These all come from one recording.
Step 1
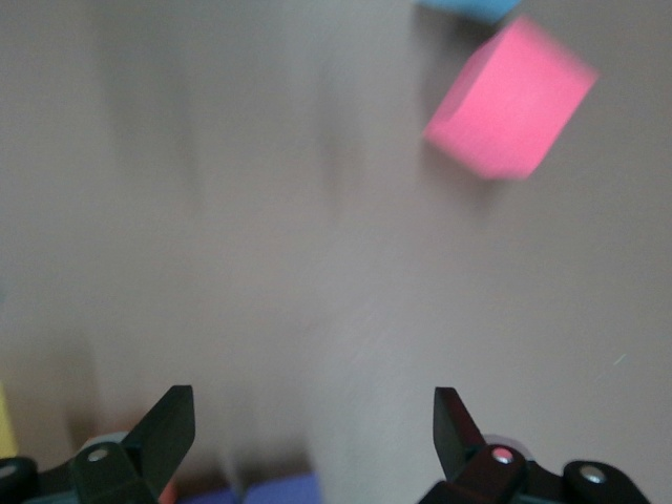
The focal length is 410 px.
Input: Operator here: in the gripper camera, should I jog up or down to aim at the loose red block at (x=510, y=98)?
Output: up
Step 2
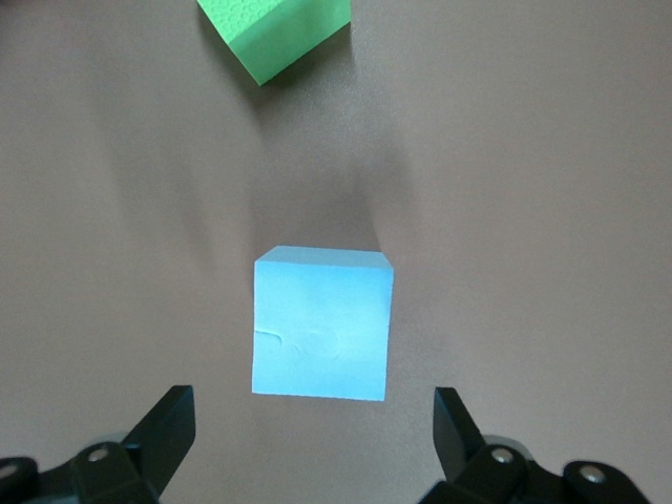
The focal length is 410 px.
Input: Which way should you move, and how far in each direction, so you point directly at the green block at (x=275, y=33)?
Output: left 0.017 m, up 0.158 m
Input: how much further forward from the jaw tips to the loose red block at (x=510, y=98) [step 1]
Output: approximately 0.080 m
